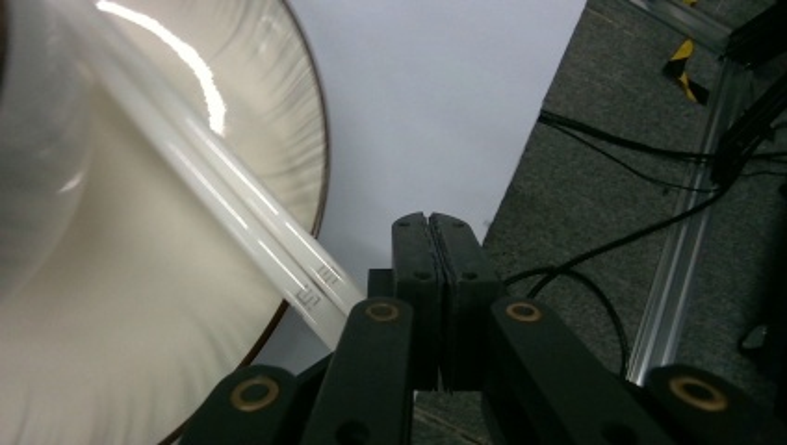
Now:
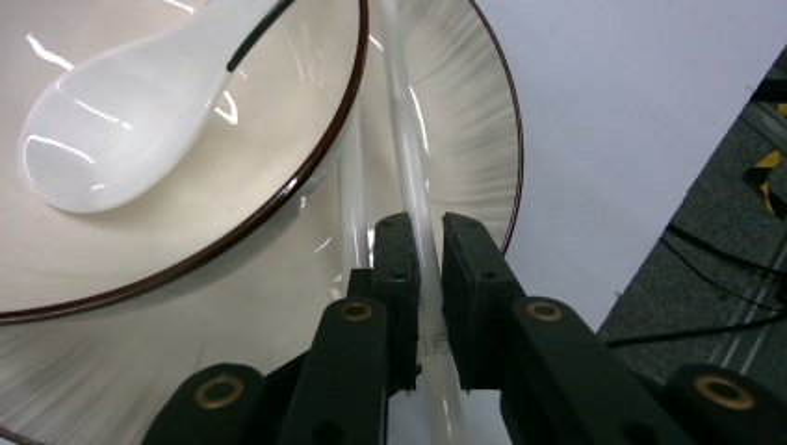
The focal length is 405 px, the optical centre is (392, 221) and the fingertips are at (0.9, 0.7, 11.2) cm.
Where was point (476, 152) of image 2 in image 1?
[289, 113]
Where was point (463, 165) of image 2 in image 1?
[282, 131]
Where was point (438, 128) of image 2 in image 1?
[252, 98]
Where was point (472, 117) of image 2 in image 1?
[277, 77]
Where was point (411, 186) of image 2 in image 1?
[239, 176]
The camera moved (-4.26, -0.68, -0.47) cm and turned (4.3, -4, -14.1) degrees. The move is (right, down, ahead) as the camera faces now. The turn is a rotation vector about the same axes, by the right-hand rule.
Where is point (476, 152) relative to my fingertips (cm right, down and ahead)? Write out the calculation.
Match in image 1: (289, 113)
Lens distortion: small
With the camera's turn undone = (289, 113) rotated by (-4.3, 4, 14.1) degrees = (345, 128)
Parallax in x = 345 - 476 = -131 px
Pixels from centre = 345 - 392 = -47 px
Depth = (focal length · move right - pixels from centre · move ahead) / parallax = (405 · (-4.26) - (-47) · (-0.47)) / (-131) = (-1725.3 - 22.09) / (-131) = -1747.39 / (-131) = 13.3 cm
Right of the camera = (x - centre x) · depth / focal length = (476 - 392) · 13.3 / 405 = 2.8 cm
Down from the camera = (y - centre y) · depth / focal length = (152 - 221) · 13.3 / 405 = -2.3 cm
From the fingertips = (right, down, depth) - fingertips = (2.8, -2.3, 13.3) - (0.9, 0.7, 11.2) = (1.9, -3.0, 2.1) cm
Would the fingertips close on that exact spot? no
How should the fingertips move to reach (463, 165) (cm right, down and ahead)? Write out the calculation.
Match in image 1: (282, 131)
Lens distortion: small
With the camera's turn undone = (282, 131) rotated by (-4.3, 4, 14.1) degrees = (334, 143)
Parallax in x = 334 - 463 = -129 px
Pixels from centre = 334 - 392 = -58 px
Depth = (focal length · move right - pixels from centre · move ahead) / parallax = (405 · (-4.26) - (-58) · (-0.47)) / (-129) = (-1725.3 - 27.26) / (-129) = -1752.56 / (-129) = 13.6 cm
Right of the camera = (x - centre x) · depth / focal length = (463 - 392) · 13.6 / 405 = 2.4 cm
Down from the camera = (y - centre y) · depth / focal length = (165 - 221) · 13.6 / 405 = -1.9 cm
From the fingertips = (right, down, depth) - fingertips = (2.4, -1.9, 13.6) - (0.9, 0.7, 11.2) = (1.5, -2.6, 2.4) cm
Would the fingertips close on that exact spot? no
